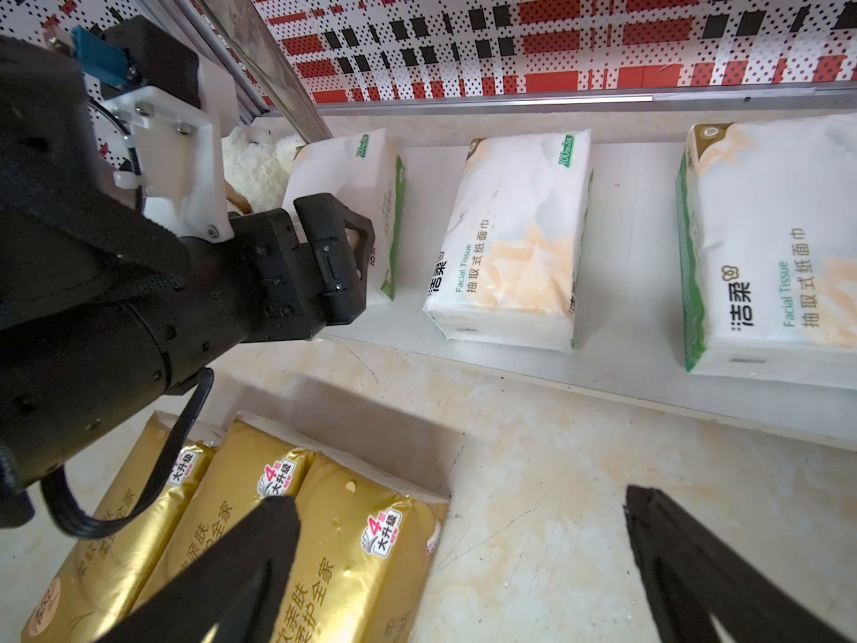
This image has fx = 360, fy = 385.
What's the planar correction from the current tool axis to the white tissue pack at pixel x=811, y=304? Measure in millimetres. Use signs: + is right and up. [+158, +20]
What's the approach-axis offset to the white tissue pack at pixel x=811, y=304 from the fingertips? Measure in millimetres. 87
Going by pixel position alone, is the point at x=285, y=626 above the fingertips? no
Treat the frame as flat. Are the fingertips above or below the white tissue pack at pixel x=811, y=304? below
